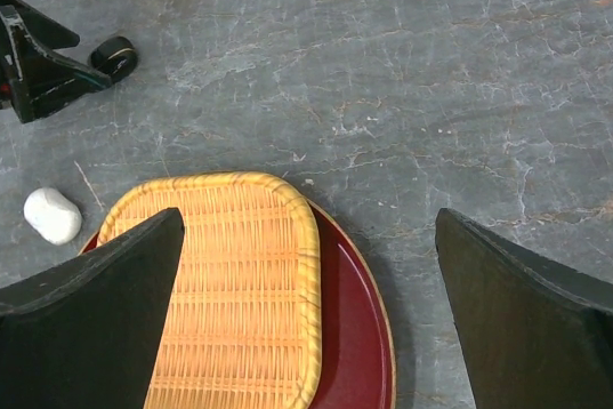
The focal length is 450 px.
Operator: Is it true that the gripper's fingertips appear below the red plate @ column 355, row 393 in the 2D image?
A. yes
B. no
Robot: B.
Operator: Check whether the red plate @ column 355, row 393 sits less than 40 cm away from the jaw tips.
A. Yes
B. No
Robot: A.
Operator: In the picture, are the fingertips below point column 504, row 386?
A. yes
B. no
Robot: B.
